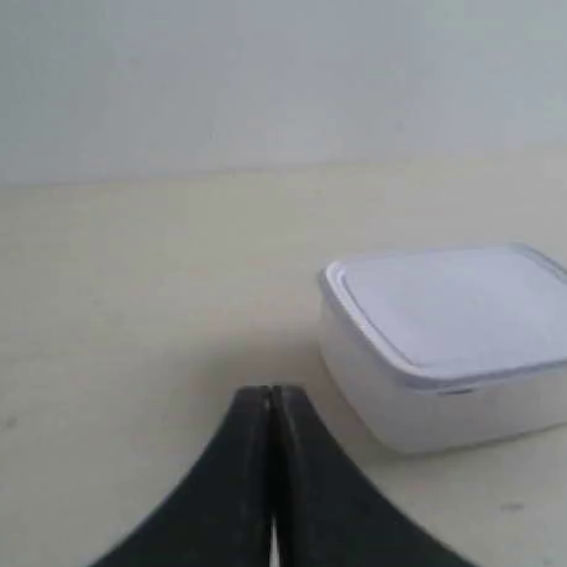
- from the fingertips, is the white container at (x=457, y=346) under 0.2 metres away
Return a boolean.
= false
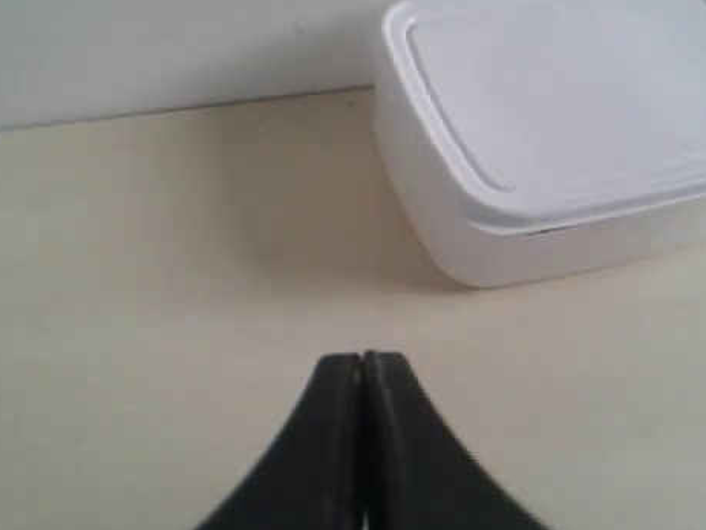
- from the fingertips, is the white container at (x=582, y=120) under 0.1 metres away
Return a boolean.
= false
